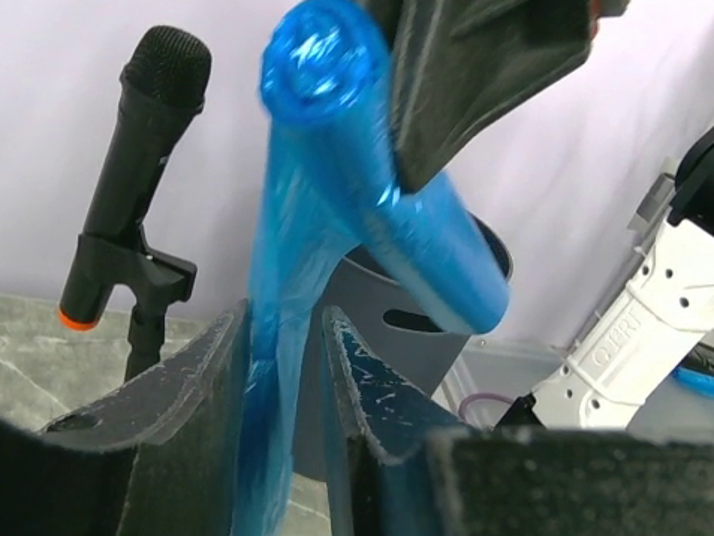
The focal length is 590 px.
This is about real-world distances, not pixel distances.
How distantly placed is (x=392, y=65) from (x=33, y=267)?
0.647 m

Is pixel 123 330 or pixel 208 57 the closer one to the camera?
pixel 208 57

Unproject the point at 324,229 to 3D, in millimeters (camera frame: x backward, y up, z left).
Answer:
(-129, 8, 7)

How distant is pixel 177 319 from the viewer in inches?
26.86

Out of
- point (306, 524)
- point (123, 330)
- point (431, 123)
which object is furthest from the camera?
point (123, 330)

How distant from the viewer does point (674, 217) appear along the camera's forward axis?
42.1cm

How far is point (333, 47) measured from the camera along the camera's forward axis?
9.9 centimetres

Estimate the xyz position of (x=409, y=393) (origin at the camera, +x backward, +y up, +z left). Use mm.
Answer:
(-93, -19, -8)

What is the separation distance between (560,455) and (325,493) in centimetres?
55.5

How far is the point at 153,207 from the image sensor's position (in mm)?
635

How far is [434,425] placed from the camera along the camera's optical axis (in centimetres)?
7.8

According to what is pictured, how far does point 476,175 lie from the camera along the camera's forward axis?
0.705 metres

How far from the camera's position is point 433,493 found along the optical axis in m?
0.041

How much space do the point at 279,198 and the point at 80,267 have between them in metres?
0.325

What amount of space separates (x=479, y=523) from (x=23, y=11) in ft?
2.021

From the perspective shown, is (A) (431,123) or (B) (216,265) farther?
(B) (216,265)

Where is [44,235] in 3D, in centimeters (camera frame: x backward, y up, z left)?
(-62.5, 3.6, 35.0)

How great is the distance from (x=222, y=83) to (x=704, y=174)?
0.425 meters

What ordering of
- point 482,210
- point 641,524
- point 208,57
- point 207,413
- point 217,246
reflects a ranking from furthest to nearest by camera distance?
point 482,210 > point 217,246 > point 208,57 > point 207,413 > point 641,524

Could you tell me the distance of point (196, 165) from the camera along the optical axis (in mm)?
620

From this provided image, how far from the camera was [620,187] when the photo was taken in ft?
2.501

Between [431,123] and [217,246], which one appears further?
[217,246]

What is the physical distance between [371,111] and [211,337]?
0.054m
